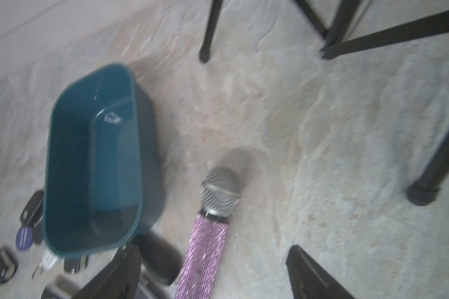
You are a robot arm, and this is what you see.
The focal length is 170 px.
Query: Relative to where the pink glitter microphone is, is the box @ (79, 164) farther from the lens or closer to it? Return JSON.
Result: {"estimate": "farther"}
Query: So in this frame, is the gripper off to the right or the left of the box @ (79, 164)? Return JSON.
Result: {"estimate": "right"}
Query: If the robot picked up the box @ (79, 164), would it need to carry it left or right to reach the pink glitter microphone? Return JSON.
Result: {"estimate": "right"}
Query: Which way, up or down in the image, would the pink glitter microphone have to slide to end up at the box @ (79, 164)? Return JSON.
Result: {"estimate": "up"}
